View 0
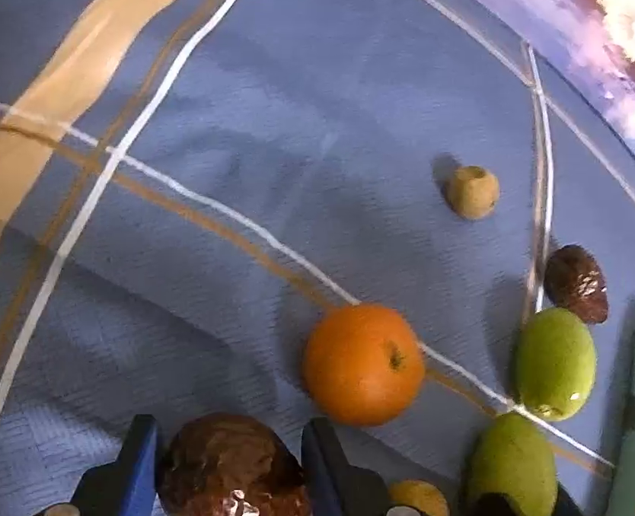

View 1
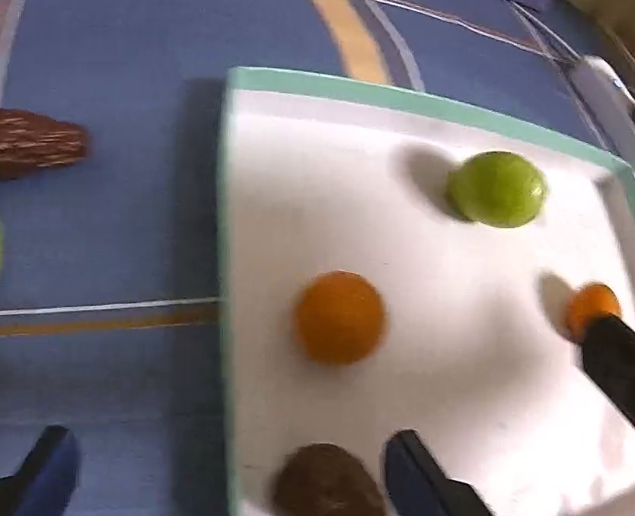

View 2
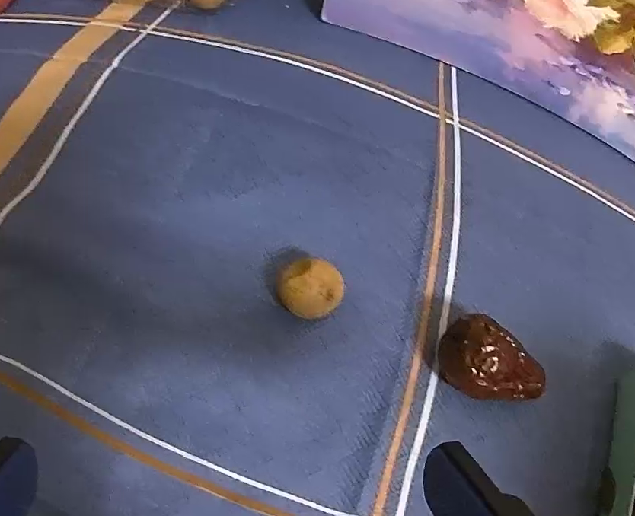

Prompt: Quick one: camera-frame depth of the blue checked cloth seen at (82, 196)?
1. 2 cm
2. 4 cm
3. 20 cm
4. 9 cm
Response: 3

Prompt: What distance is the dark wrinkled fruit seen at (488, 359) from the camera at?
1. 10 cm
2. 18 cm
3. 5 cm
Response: 2

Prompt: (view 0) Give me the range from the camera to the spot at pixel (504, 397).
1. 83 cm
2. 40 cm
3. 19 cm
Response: 3

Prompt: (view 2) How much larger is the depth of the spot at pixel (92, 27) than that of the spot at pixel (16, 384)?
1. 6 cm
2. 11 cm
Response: 2

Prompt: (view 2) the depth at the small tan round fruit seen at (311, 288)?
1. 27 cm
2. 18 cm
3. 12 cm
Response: 2

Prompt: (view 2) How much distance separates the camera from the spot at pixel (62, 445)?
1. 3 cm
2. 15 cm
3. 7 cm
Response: 2

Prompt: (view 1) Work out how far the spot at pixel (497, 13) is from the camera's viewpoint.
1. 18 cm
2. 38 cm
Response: 2

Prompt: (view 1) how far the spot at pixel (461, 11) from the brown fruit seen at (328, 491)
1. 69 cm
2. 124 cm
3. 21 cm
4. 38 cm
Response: 4

